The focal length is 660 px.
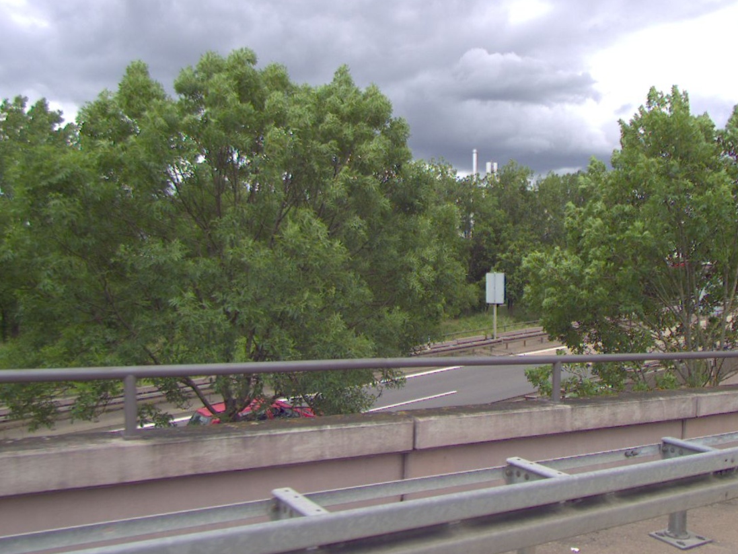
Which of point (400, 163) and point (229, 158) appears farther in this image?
point (229, 158)

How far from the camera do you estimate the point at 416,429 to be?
1944cm

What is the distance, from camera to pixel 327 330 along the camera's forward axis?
8253 millimetres

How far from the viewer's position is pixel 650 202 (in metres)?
12.0

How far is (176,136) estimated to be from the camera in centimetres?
926

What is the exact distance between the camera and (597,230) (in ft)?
40.3

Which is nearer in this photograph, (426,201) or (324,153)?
(324,153)

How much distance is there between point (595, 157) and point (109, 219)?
962 cm

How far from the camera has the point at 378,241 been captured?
36.6 ft

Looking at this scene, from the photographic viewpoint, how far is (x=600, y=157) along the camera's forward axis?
44.5ft

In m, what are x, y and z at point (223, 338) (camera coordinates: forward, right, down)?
(8.60, -1.88, 0.78)

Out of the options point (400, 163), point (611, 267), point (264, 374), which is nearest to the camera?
point (264, 374)

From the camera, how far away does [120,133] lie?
10.6 m

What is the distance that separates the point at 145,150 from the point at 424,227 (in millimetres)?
5294

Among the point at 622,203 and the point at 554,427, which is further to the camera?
the point at 622,203

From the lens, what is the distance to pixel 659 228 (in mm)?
12359

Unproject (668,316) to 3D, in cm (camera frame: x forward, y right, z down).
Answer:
(1558, 716, 91)

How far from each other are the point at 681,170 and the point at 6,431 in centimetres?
2001

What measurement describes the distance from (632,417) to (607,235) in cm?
737

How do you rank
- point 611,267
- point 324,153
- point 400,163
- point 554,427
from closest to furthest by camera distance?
1. point 554,427
2. point 324,153
3. point 400,163
4. point 611,267

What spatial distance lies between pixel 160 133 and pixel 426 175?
3.88 meters

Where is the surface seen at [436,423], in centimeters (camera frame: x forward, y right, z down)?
(1898, 199, 409)

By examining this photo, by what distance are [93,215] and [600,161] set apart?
9.60 m
